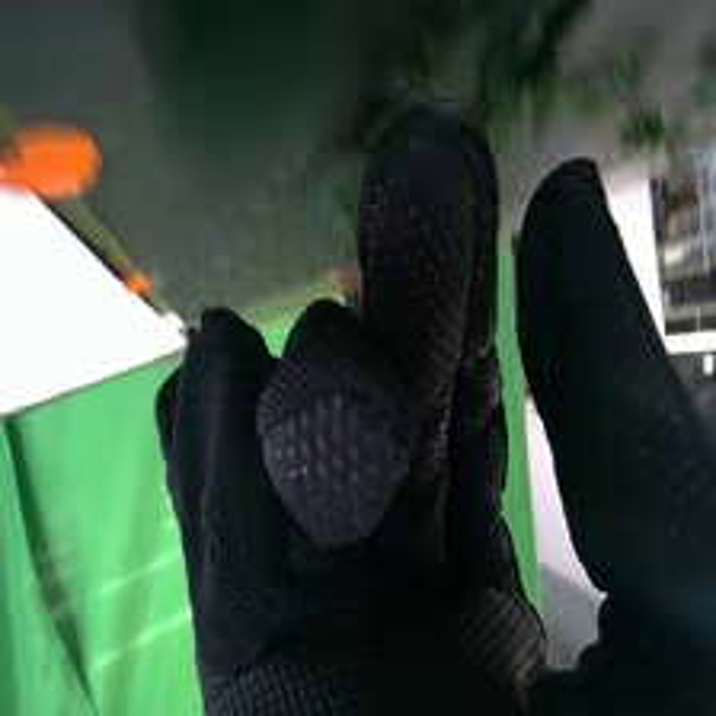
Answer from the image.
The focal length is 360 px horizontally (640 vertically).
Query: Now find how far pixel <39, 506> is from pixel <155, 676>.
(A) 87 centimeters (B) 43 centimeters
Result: B
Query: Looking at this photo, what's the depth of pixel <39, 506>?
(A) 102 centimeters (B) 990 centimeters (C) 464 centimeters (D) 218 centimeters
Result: A
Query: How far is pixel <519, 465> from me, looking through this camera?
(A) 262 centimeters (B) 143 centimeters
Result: B
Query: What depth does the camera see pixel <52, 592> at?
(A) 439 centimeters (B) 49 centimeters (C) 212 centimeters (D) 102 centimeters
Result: D
